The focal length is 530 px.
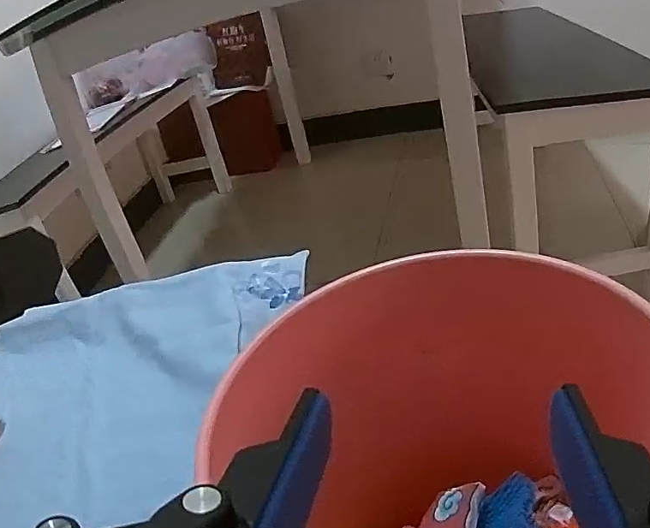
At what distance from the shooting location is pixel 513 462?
0.319 metres

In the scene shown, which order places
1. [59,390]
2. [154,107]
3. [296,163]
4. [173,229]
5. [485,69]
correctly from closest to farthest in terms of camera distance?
1. [59,390]
2. [485,69]
3. [154,107]
4. [173,229]
5. [296,163]

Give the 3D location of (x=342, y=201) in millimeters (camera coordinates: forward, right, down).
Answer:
(1552, 49, -183)

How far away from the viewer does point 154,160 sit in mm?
1879

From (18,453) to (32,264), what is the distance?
0.890 ft

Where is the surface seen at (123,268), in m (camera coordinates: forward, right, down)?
(0.906, -0.367, 0.007)

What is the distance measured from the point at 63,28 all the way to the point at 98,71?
3.253 feet

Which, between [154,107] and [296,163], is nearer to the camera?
[154,107]

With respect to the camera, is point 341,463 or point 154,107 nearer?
point 341,463

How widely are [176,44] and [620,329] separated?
167.0 cm

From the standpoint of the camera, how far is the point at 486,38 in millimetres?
1040

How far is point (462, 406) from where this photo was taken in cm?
31.4

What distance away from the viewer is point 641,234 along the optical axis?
1.051m

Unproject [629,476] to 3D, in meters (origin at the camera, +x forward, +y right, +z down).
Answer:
(0.074, 0.050, 0.037)

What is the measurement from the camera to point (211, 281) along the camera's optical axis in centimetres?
37.0

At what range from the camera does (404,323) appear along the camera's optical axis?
300 mm

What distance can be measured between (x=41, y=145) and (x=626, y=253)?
1.512 metres

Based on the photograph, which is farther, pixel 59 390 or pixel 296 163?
pixel 296 163

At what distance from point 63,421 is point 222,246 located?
122.7cm

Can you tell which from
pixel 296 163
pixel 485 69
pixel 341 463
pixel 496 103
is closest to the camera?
pixel 341 463

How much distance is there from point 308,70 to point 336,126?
0.234 metres

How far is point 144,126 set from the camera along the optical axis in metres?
1.384

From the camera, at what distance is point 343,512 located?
312mm
